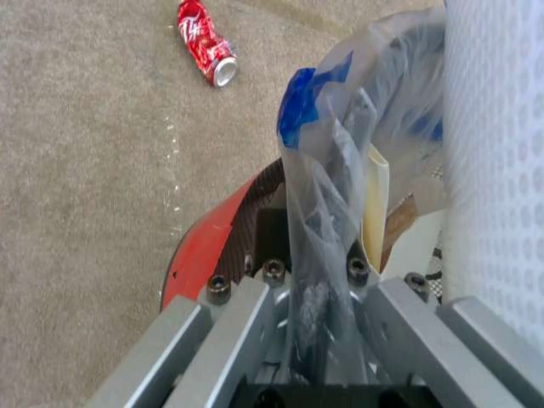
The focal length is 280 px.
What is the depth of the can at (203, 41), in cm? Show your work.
Real size ≈ 6.1 cm
Endpoints: (189, 52), (217, 33)
Size in pixels = √((217 − 189)² + (52 − 33)²) = 34 px
Depth = focal length × real size / size in pixels = 280 × 6.1 / 34 = 50.2 cm
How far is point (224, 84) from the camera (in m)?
0.543
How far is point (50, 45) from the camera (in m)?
0.438
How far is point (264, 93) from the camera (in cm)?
58.9
